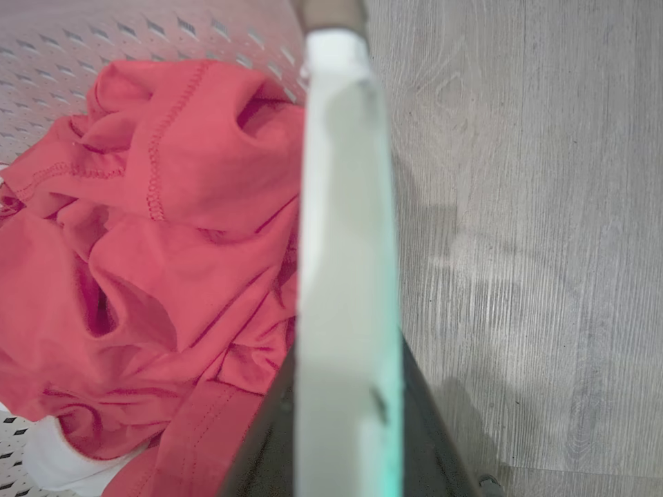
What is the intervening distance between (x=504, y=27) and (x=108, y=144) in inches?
15.83

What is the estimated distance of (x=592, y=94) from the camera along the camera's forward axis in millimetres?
335

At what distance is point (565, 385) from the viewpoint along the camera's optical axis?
0.328 m

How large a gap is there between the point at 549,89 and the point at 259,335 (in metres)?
0.385

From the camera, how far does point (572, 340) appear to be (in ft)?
1.082

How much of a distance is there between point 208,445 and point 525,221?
13.44 inches

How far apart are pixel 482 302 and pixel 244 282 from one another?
28.7 centimetres

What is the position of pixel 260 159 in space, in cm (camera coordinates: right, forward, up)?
(-2.4, 11.3, 2.9)

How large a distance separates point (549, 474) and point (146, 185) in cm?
43.0

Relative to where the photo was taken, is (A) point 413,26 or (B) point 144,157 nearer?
(B) point 144,157

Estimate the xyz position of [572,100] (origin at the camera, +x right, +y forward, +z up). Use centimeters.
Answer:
(25.2, 33.9, 15.5)

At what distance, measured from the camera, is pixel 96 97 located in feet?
0.441

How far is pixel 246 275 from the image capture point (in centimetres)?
13.4

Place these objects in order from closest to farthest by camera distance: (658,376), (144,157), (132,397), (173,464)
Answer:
(144,157), (173,464), (132,397), (658,376)

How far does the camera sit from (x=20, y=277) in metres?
0.158

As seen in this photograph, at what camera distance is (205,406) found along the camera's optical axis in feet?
0.477

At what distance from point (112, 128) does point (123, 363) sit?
9.9cm

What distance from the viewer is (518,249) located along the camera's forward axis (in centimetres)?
34.3

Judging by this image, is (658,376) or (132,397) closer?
(132,397)

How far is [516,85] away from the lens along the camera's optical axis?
0.349m

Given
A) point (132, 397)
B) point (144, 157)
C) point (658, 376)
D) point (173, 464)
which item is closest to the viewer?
point (144, 157)

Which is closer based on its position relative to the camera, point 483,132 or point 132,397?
point 132,397

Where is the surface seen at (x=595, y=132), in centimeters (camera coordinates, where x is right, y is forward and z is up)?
(27.3, 33.4, 12.0)
